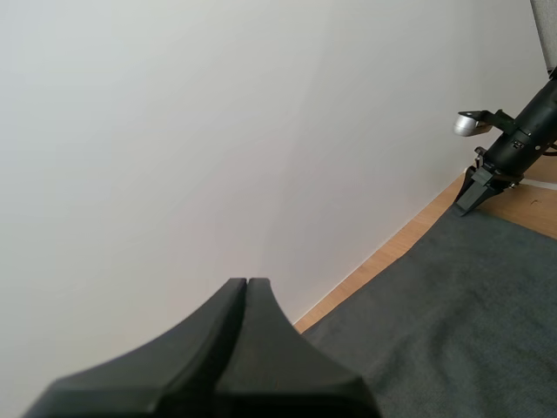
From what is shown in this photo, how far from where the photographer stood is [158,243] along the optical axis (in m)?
0.458

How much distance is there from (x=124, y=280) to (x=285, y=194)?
25.4cm

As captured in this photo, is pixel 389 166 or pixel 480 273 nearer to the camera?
pixel 480 273

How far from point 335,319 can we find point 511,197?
1.091ft

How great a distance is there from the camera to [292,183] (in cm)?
50.9

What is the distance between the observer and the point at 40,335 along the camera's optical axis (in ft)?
1.418

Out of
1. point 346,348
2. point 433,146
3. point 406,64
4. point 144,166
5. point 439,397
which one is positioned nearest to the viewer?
point 439,397

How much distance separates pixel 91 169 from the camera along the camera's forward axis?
39.9 cm

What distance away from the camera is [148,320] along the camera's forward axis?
1.584ft

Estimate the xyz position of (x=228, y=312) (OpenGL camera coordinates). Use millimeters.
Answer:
(-15, -28, -88)

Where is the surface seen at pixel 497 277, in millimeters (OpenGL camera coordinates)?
(276, -92, -435)

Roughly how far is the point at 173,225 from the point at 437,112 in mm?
464

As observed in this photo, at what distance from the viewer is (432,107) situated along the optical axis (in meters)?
0.565

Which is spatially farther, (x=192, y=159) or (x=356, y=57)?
(x=356, y=57)

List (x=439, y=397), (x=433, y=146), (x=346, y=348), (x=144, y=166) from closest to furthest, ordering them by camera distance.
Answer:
(x=439, y=397)
(x=144, y=166)
(x=346, y=348)
(x=433, y=146)

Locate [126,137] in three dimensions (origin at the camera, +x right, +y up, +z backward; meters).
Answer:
(-0.189, 0.083, -0.404)

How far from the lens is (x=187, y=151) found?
437mm

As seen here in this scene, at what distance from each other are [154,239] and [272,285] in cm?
19.8

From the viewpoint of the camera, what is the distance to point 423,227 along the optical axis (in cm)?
57.9

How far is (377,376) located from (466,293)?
15.9 centimetres

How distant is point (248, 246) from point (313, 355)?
0.449 metres

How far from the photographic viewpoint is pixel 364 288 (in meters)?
0.547

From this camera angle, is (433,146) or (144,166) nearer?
(144,166)
